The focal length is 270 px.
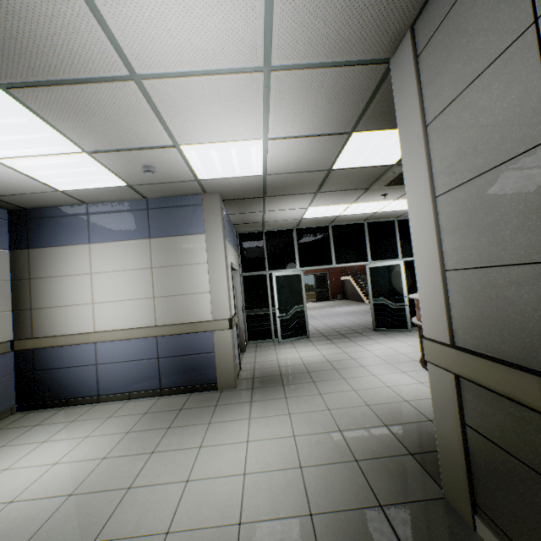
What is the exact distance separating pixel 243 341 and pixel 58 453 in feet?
13.8

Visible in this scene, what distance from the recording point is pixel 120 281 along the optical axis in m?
4.51

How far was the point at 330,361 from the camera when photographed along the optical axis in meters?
5.43

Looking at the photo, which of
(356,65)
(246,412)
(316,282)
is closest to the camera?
(356,65)

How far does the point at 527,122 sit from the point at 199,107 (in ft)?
7.64

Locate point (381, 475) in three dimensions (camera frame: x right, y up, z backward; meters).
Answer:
(0.91, -1.68, -2.21)

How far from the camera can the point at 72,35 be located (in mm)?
1683

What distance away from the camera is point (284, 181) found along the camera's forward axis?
14.4 ft

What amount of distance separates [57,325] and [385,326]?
25.0 ft

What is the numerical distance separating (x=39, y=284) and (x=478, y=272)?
5.80m

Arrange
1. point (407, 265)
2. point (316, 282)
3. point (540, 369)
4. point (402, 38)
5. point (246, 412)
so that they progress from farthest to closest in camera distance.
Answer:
point (316, 282)
point (407, 265)
point (246, 412)
point (402, 38)
point (540, 369)

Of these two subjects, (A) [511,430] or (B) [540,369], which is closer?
(B) [540,369]

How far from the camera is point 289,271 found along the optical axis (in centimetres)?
778

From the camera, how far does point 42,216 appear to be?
454cm

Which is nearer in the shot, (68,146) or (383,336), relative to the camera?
(68,146)

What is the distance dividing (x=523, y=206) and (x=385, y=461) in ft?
7.50

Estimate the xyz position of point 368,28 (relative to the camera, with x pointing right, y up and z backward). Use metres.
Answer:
(0.66, 1.63, -1.82)

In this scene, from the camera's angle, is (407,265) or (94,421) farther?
(407,265)

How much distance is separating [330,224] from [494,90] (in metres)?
6.83

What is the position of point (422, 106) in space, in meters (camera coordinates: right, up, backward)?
(1.02, 1.10, -1.82)

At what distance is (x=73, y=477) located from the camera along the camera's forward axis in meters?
2.57

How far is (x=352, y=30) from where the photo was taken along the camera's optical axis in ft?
6.00

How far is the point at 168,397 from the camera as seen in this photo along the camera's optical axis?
14.2 ft
